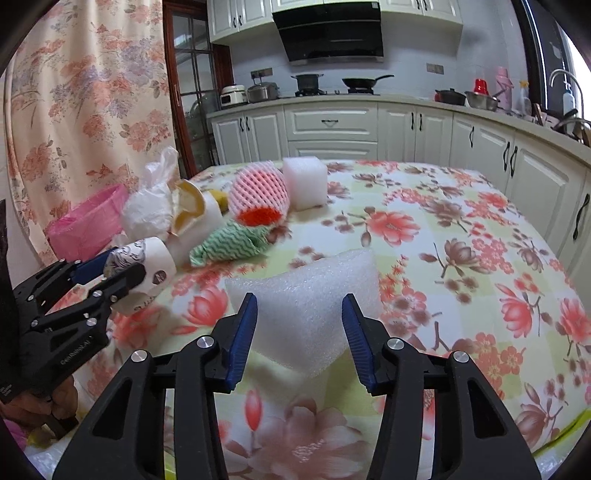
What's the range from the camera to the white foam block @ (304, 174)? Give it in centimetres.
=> 30.9 cm.
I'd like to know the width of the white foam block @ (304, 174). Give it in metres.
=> Close to 0.061 m.
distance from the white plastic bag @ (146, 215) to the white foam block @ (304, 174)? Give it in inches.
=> Approximately 8.4 in.
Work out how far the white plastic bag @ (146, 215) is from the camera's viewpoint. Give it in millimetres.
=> I'd estimate 222 mm.
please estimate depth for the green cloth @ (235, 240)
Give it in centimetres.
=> Its depth is about 24.7 cm.
